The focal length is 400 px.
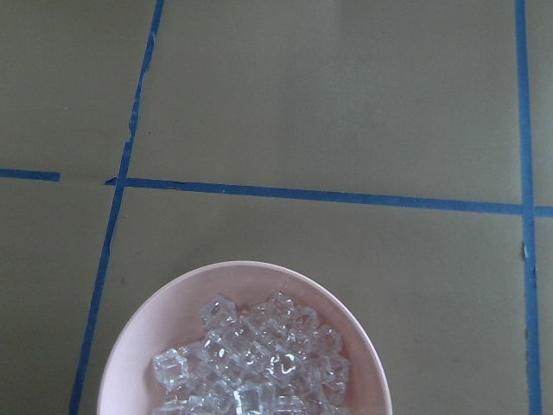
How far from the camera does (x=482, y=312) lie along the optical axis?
35.2 cm

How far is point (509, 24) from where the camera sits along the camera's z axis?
414 mm

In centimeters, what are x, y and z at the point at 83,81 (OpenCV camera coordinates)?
(-22.6, -14.5, 46.4)

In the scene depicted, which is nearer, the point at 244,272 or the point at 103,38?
the point at 244,272

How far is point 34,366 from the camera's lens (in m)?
0.392

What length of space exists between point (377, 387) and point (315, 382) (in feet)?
0.206

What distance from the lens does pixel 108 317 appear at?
1.291 feet

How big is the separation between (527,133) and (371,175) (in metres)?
0.154

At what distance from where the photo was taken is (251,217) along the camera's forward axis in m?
0.399

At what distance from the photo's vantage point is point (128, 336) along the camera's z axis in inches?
11.56

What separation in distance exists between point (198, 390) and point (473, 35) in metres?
0.434

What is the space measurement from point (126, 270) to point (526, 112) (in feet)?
1.396

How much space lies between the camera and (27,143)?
45.4 cm

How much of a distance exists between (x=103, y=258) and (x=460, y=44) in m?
0.431

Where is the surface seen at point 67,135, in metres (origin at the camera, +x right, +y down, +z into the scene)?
(-0.236, -0.080, 0.450)

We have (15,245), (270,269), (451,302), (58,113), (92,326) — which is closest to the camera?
(270,269)

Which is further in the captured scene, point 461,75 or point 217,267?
point 461,75

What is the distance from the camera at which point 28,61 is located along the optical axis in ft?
1.583

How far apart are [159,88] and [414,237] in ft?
1.034

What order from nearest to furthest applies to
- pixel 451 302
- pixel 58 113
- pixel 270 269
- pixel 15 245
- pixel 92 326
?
pixel 270 269, pixel 451 302, pixel 92 326, pixel 15 245, pixel 58 113

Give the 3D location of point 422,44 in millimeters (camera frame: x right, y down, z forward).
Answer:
(153, -170, 421)

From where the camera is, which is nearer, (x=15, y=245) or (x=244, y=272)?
(x=244, y=272)

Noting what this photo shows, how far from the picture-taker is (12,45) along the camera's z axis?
492mm
